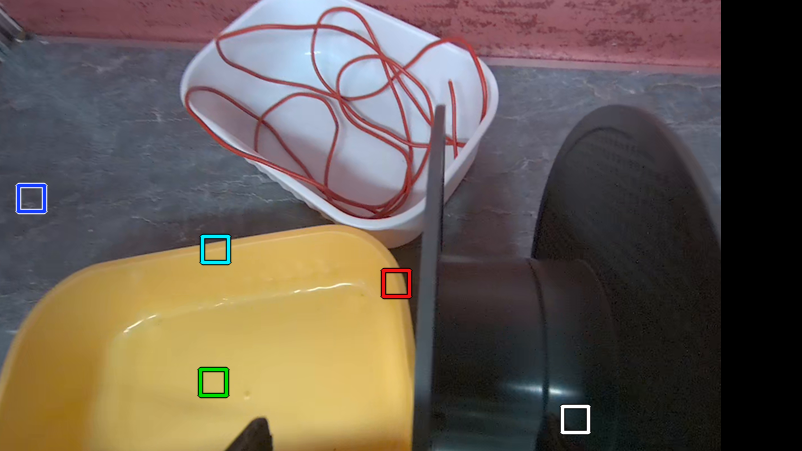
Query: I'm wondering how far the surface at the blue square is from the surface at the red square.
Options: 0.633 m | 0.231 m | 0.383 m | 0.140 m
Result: 0.383 m
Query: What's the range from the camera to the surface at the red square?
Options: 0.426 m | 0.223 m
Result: 0.223 m
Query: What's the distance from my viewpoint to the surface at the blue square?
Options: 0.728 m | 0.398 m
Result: 0.398 m
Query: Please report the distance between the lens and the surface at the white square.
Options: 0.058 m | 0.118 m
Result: 0.118 m
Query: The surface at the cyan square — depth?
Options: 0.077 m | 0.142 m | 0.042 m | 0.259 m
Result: 0.259 m
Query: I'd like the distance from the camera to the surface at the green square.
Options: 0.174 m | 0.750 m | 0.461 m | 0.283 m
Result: 0.283 m
